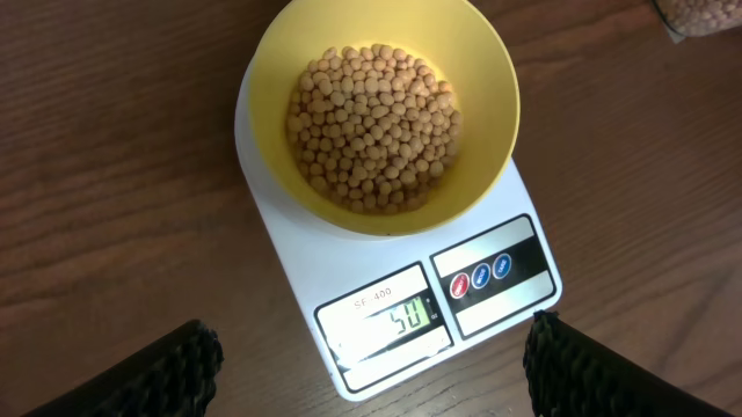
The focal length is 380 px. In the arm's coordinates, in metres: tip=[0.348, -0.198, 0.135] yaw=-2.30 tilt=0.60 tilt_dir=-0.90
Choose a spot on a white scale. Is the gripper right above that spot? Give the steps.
White scale: pixel (408, 297)
Spot straight below the gripper: (346, 298)
Offset right in the image ≈ 0.036 m
Offset up in the image ≈ 0.000 m
Image right, in the arm's axes = (cos(yaw), sin(yaw)) = (cos(-2.30), sin(-2.30)) = (-0.666, -0.746)
Image up, in the arm's axes = (-sin(yaw), cos(yaw)) = (0.746, -0.666)
Move = offset right × image right + offset up × image up = 0.036 × (-0.666, -0.746) + 0.000 × (0.746, -0.666) = (-0.024, -0.027) m
Goal = tip + move = (0.348, -0.198) + (-0.024, -0.027) = (0.324, -0.225) m
Length of the move = √((-0.024)² + (-0.027)²) = 0.036 m
Lined up (within 0.02 m)? 0.036 ≥ 0.02, so no
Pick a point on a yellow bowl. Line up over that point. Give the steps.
Yellow bowl: pixel (438, 29)
Spot straight below the gripper: (346, 298)
Offset right in the image ≈ 0.042 m
Offset up in the image ≈ 0.136 m
Image right, in the arm's axes = (cos(yaw), sin(yaw)) = (cos(-2.30), sin(-2.30)) = (-0.666, -0.746)
Image up, in the arm's axes = (-sin(yaw), cos(yaw)) = (0.746, -0.666)
Move = offset right × image right + offset up × image up = 0.042 × (-0.666, -0.746) + 0.136 × (0.746, -0.666) = (0.073, -0.122) m
Goal = tip + move = (0.348, -0.198) + (0.073, -0.122) = (0.421, -0.320) m
Length of the move = √(0.073² + (-0.122)²) = 0.142 m
Lined up already (within 0.02 m)? 0.142 ≥ 0.02, so no
